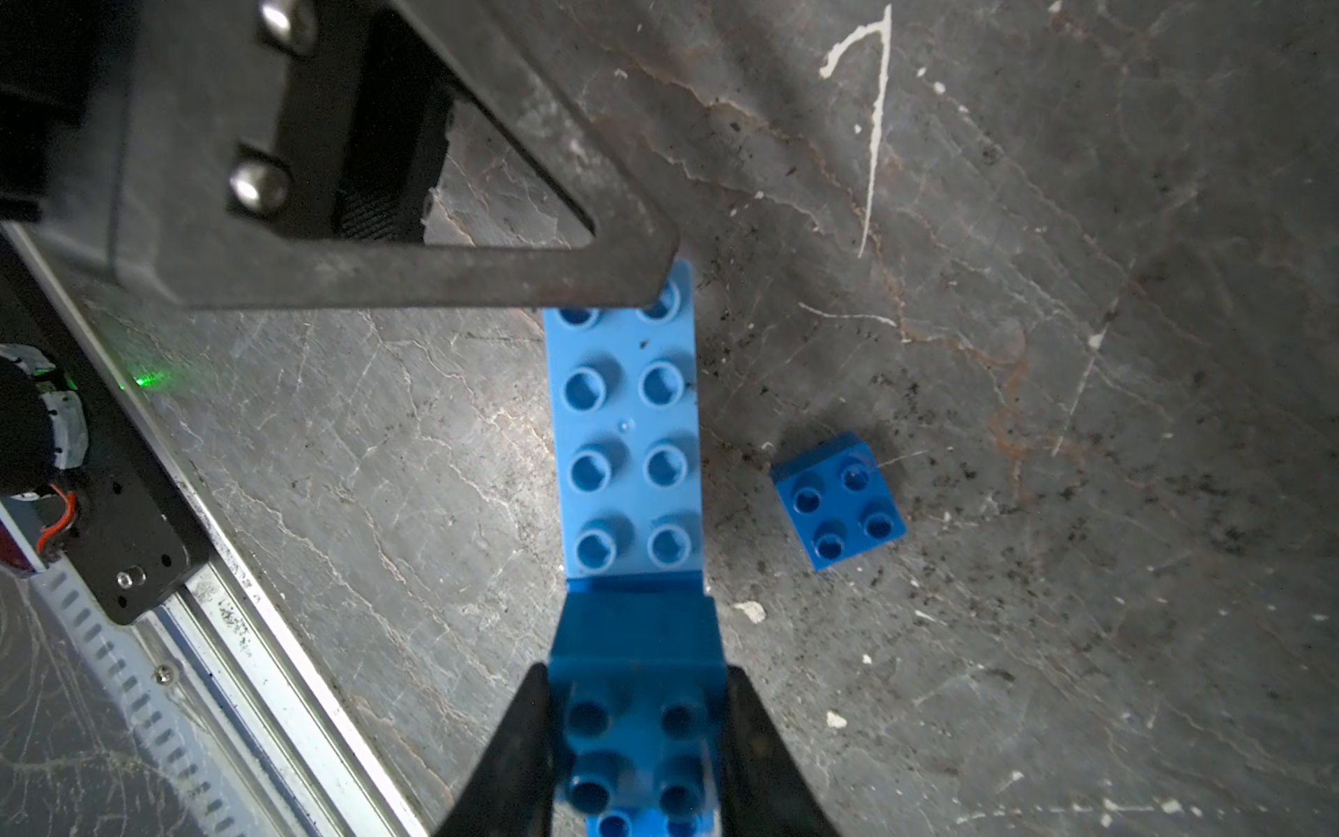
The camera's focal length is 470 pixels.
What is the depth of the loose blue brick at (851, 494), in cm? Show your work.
True size ≈ 3.2 cm
Edge pixels: (792, 523), (884, 479)
Size in pixels = √((884 - 792)² + (523 - 479)²) = 102 px
Distance from the camera = focal length · true size / size in pixels = 470 · 3.2 / 102 = 14.7 cm
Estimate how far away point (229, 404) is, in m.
0.216
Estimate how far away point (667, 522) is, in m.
0.100
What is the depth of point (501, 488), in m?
0.196
